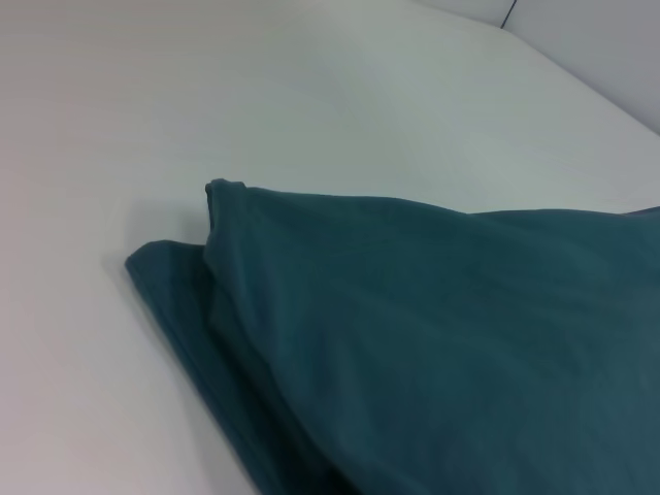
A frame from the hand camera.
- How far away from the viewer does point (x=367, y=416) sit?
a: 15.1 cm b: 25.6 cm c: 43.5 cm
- b
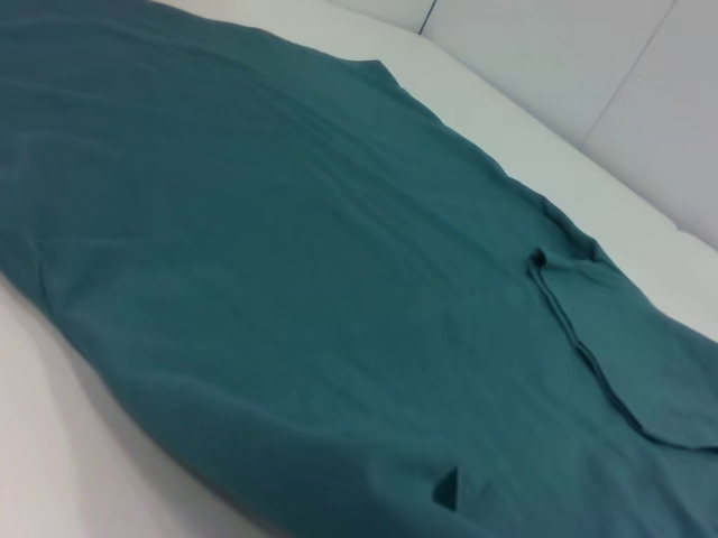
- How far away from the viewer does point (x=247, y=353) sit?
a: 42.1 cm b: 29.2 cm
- b
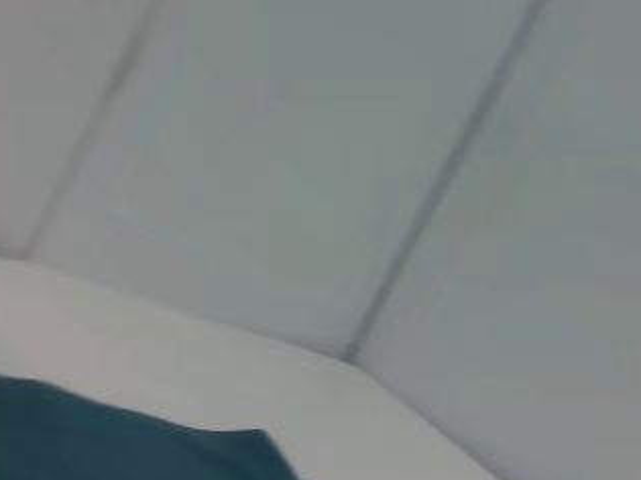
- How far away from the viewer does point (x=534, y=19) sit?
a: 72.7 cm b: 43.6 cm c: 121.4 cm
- c
